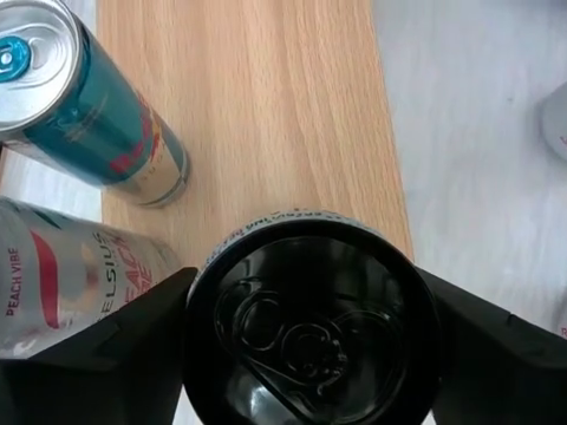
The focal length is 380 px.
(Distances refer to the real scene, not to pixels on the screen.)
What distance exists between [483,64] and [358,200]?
0.158m

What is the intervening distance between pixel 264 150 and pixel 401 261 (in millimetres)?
179

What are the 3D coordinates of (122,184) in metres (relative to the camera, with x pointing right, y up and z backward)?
(-0.079, 0.014, -0.182)

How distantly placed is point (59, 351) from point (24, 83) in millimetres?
94

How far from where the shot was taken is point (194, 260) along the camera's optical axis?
0.233m

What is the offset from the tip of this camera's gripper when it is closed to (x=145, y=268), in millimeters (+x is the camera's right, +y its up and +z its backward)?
(-65, -5, -60)

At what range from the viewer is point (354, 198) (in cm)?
23.9

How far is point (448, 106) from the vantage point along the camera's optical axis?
293mm

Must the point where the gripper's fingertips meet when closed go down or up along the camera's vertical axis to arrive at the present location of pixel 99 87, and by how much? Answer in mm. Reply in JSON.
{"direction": "up", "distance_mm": 63}

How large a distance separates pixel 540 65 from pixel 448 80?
0.220 feet

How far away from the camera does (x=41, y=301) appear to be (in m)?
0.095

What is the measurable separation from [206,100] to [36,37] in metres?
0.143

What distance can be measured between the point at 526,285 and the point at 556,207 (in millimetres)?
59

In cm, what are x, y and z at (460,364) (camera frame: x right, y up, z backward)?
(3.5, -3.0, -7.7)

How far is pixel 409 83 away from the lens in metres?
0.296

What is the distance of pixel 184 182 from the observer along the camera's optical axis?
240 mm

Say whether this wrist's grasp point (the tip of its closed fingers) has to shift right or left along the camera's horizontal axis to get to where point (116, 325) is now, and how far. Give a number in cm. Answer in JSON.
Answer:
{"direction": "left", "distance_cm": 3.2}

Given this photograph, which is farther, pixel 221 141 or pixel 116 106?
pixel 221 141

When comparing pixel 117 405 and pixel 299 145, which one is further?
pixel 299 145

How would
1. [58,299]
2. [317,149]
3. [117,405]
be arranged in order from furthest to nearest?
[317,149] → [58,299] → [117,405]

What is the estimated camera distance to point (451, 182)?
0.930 ft

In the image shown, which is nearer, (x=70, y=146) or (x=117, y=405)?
(x=117, y=405)

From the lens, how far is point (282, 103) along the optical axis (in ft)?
0.825

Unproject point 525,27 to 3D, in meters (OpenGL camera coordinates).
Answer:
(0.181, 0.139, -0.301)

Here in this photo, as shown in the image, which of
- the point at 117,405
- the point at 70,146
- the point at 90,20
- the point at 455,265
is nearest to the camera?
the point at 117,405

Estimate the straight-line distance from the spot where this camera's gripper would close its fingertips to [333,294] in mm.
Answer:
34

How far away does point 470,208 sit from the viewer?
28.0cm
